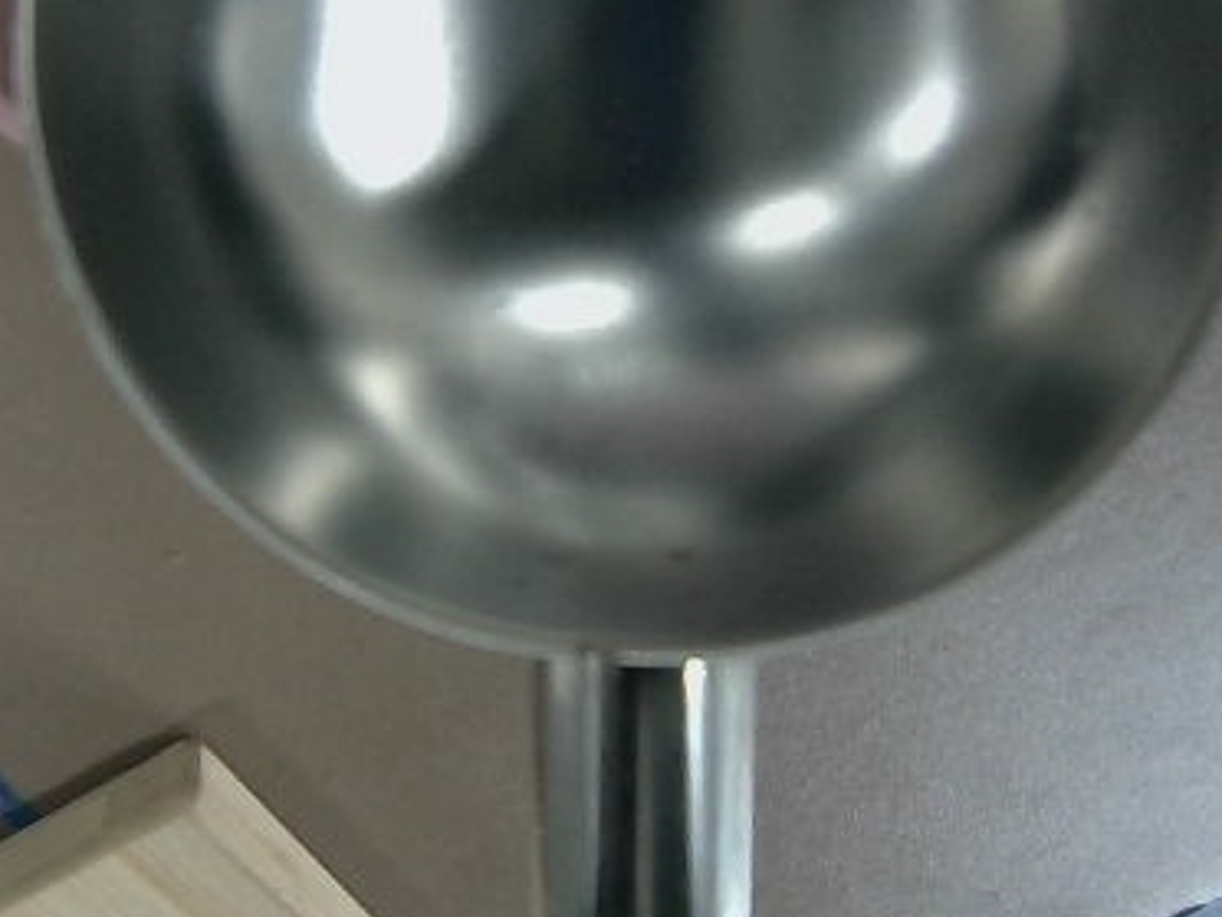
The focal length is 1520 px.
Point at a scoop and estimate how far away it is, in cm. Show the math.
Location: (652, 34)
Edge pixels: (73, 282), (1217, 282)
Apparent span = 1217 - 73 = 1144 px
True span ≈ 9.4 cm
Depth = focal length * true span / apparent span = 1520 * 9.4 / 1144 = 12.5 cm
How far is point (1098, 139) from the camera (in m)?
0.13
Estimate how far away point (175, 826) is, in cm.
29.0
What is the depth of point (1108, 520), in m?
0.32
